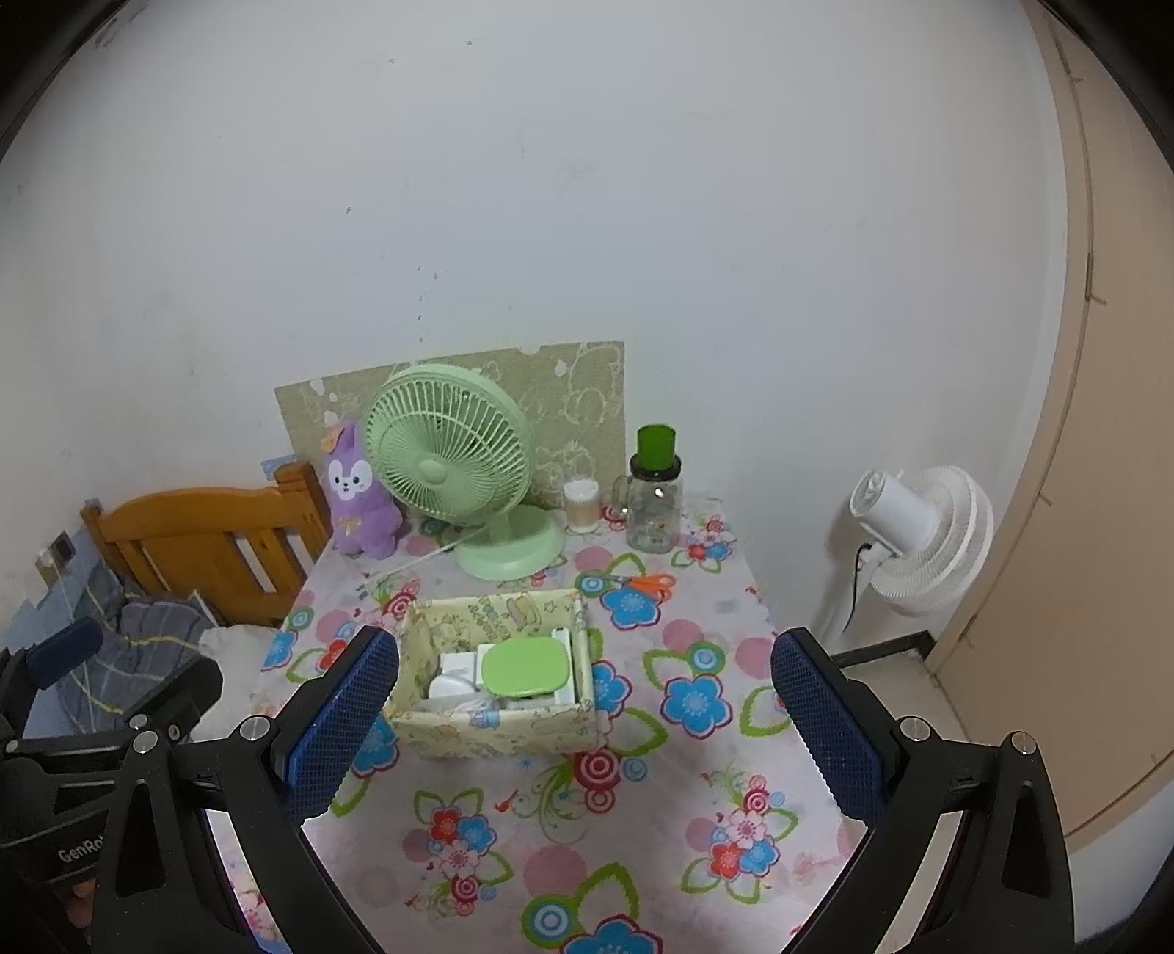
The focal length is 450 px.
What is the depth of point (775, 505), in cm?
81.2
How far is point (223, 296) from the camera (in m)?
0.52
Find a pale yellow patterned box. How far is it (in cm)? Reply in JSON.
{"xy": [438, 627], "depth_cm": 49.4}
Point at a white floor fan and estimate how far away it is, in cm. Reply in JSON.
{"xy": [931, 521], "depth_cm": 60.9}
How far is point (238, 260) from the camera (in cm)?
49.0
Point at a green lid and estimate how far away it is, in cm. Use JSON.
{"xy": [654, 439], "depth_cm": 57.9}
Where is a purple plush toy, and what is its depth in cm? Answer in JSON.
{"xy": [365, 514], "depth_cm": 65.7}
